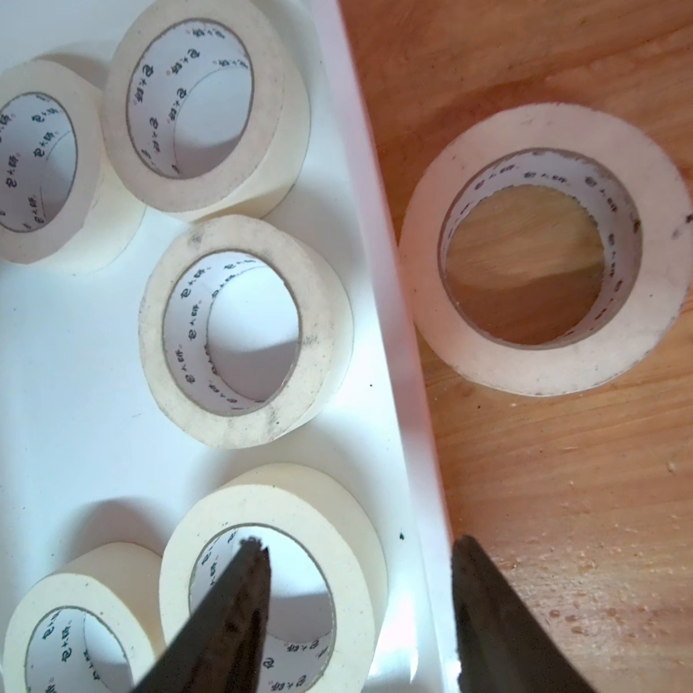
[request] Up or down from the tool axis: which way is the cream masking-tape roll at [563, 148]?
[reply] up
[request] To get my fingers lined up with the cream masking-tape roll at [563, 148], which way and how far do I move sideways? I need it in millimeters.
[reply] 85 mm to the right
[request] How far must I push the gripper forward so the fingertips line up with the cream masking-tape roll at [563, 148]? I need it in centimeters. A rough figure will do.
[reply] 12 cm
